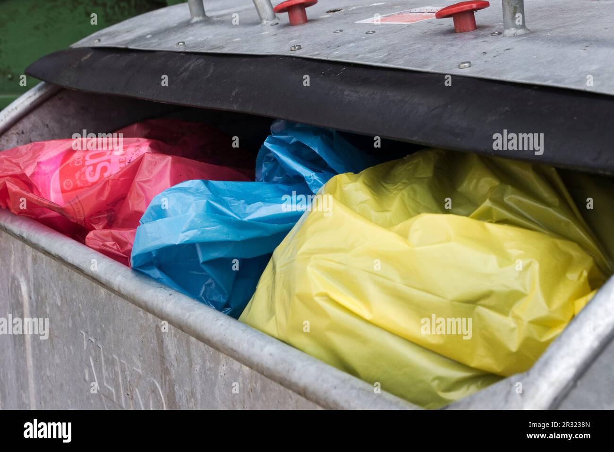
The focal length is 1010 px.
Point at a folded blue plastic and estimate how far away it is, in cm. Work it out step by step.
Pixel: (239, 217)
Endpoints: (155, 278), (343, 138)
Apparent span = √((343 − 155)² + (278 − 138)²) = 234 px
Actual span ≈ 37.1 cm
Depth = focal length × actual span ÷ apparent span = 1010 × 37.1 ÷ 234 = 160.1 cm
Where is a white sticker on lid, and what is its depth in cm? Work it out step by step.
Pixel: (405, 16)
Endpoints: (356, 22), (442, 6)
Apparent span = √((442 − 356)² + (22 − 6)²) = 87 px
Actual span ≈ 15.4 cm
Depth = focal length × actual span ÷ apparent span = 1010 × 15.4 ÷ 87 = 178.8 cm
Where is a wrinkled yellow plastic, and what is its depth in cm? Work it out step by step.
Pixel: (433, 272)
Endpoints: (243, 312), (596, 241)
Apparent span = √((596 − 243)² + (312 − 241)²) = 360 px
Actual span ≈ 47.9 cm
Depth = focal length × actual span ÷ apparent span = 1010 × 47.9 ÷ 360 = 134.4 cm
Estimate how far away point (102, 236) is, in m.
1.74
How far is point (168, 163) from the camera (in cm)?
179.6
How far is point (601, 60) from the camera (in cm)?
132.9
